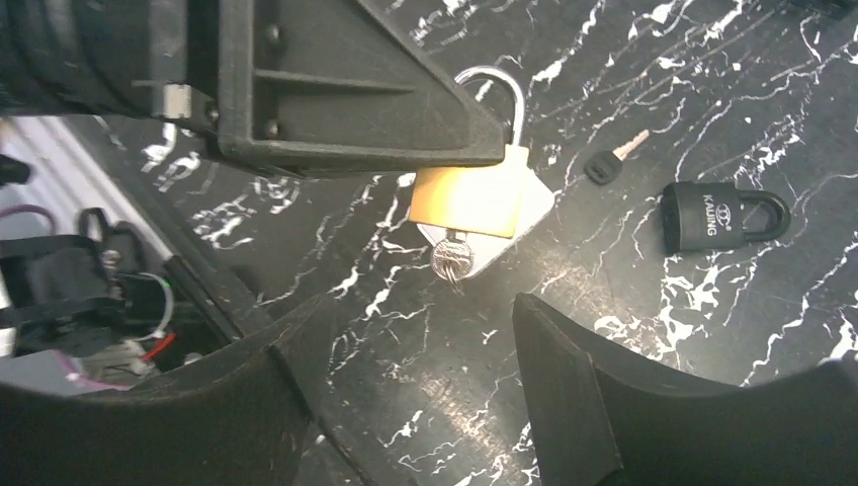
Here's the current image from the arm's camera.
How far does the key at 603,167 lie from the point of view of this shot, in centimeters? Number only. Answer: 37.5
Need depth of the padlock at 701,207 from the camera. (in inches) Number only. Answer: 13.2
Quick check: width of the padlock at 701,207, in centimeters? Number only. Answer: 5.2
